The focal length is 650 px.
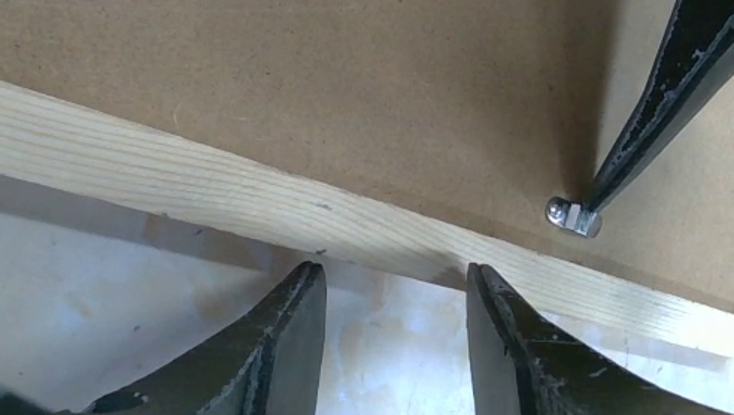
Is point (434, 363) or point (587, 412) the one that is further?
point (434, 363)

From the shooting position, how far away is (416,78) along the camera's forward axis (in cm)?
15.6

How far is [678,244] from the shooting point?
21.3 cm

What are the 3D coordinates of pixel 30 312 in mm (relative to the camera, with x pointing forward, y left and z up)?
(126, 64, -20)

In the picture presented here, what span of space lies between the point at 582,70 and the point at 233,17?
103mm

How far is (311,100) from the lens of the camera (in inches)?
5.62

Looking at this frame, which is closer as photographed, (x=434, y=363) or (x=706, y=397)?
(x=434, y=363)

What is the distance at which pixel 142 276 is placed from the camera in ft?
0.445

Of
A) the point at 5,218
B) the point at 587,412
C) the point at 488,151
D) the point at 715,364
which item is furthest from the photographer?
the point at 715,364

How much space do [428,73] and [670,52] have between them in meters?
0.056

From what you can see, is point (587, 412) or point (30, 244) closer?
point (587, 412)

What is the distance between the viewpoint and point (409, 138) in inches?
6.16

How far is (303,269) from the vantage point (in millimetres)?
141

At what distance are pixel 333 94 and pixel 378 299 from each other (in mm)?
54

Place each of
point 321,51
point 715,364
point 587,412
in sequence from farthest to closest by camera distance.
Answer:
point 715,364 → point 321,51 → point 587,412

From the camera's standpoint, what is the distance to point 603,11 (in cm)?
18.5

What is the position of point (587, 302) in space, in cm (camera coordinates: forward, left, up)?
(18.3, -6.4, -2.7)

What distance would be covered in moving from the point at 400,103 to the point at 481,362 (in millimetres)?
64

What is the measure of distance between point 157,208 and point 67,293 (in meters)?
0.027

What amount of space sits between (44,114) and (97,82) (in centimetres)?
1.4

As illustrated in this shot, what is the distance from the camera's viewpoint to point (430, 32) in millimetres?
156

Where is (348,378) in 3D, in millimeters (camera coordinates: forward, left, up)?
(163, 4, -43)

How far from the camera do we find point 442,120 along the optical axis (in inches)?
6.32
